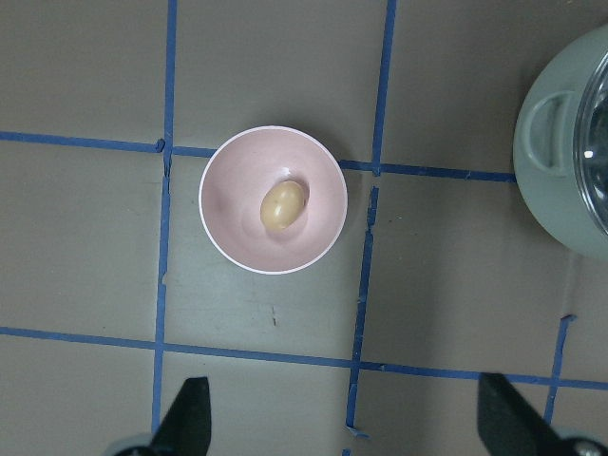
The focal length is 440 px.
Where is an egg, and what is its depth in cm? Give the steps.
Position in the image: (283, 203)
Edge pixels: (263, 224), (301, 186)
Span in the image = √((301 − 263)² + (224 − 186)²) = 54 px
Actual span ≈ 5.8 cm
Depth = focal length × actual span / span in the image = 440 × 5.8 / 54 = 47.3 cm
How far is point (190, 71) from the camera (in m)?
0.490
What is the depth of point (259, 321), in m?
0.527
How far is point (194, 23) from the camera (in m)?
0.483
